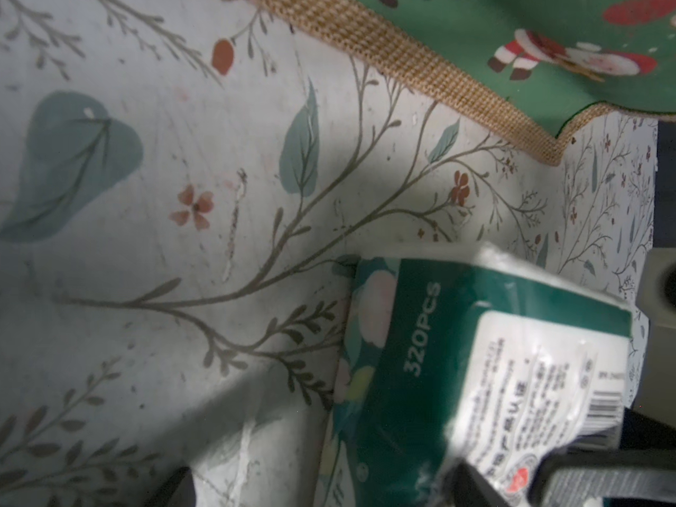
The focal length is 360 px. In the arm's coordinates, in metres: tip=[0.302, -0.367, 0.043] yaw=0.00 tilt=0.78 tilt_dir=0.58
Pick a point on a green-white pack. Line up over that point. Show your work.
Green-white pack: at (482, 368)
Spot straight below the gripper: (274, 447)
Error right in the image ≈ 0.029 m
Error up in the image ≈ 0.031 m
Image right, in the arm's axes = (cos(yaw), sin(yaw)) = (cos(0.00), sin(0.00)) = (1.000, 0.000)
Image up, in the arm's axes = (-sin(yaw), cos(yaw)) = (0.000, 1.000)
Move = error right * image right + error up * image up = 0.029 * (1.000, 0.000) + 0.031 * (0.000, 1.000) = (0.029, 0.031) m
Goal = tip + move = (0.302, -0.367) + (0.029, 0.031) = (0.331, -0.336) m
Length of the move = sqrt(0.029^2 + 0.031^2) = 0.042 m
Lined up before moving (within 0.02 m)? 0.042 >= 0.02, so no
